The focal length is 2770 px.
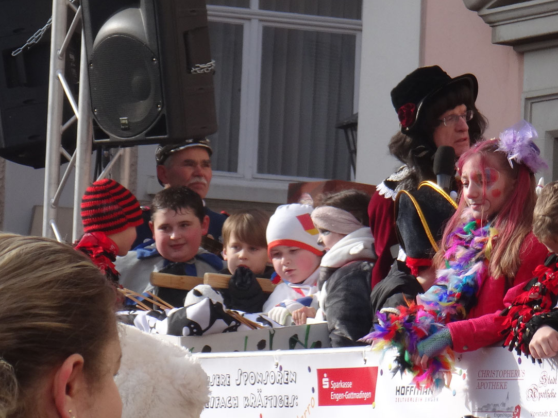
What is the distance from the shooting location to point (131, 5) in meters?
13.8

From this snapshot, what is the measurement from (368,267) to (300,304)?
115 centimetres

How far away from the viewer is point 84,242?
40.7ft

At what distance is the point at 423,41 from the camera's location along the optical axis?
58.2 ft

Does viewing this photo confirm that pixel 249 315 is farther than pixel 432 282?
Yes

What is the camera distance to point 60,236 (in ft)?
46.4

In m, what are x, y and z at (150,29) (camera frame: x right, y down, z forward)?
(-0.62, -0.87, 13.39)

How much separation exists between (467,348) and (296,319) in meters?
3.16

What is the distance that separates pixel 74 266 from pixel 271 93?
74.3ft

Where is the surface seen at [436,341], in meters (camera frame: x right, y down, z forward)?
(0.48, 0.40, 8.38)

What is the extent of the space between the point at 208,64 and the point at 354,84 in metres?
12.9

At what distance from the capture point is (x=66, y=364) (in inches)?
139

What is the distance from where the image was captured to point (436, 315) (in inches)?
343

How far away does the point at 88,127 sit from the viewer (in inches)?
562

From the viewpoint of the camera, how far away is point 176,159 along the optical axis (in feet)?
50.0

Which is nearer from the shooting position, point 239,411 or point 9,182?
point 239,411

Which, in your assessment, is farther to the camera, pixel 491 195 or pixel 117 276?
pixel 117 276

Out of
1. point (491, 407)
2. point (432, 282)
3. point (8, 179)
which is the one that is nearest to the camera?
point (491, 407)

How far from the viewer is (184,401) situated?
5.89 meters

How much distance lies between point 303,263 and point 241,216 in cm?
95

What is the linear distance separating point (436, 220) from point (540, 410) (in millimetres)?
2418

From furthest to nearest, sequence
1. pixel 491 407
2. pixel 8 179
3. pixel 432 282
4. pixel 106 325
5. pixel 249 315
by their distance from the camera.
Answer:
pixel 8 179
pixel 249 315
pixel 432 282
pixel 491 407
pixel 106 325

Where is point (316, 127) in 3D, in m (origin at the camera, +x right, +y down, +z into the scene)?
(0.36, -0.77, 26.32)
